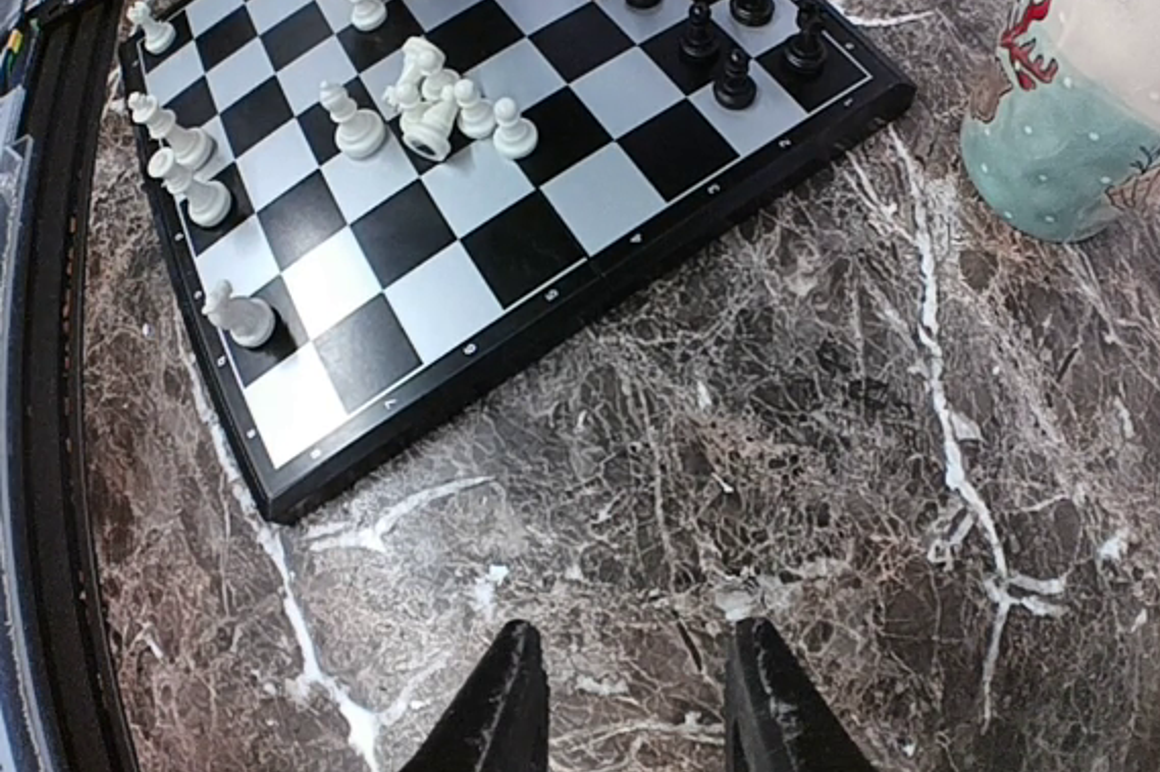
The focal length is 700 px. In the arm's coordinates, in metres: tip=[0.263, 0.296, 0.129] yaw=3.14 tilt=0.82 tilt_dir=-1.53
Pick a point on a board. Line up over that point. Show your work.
Board: pixel (614, 196)
Going straight down, the gripper lands at: (654, 601)
Gap right in the image ≈ -0.012 m
Gap up in the image ≈ 0.132 m
Image right, in the arm's axes = (cos(yaw), sin(yaw)) = (cos(3.14), sin(3.14)) = (-1.000, 0.002)
Image up, in the arm's axes = (-sin(yaw), cos(yaw)) = (-0.002, -1.000)
Move = gap right * image right + gap up * image up = -0.012 * (-1.000, 0.002) + 0.132 * (-0.002, -1.000) = (0.012, -0.132) m
Target = tip + move = (0.263, 0.296) + (0.012, -0.132) = (0.275, 0.164) m
Distance to move = sqrt(0.012^2 + (-0.132)^2) = 0.133 m
Lined up already (within 0.02 m)? 0.133 >= 0.02, so no
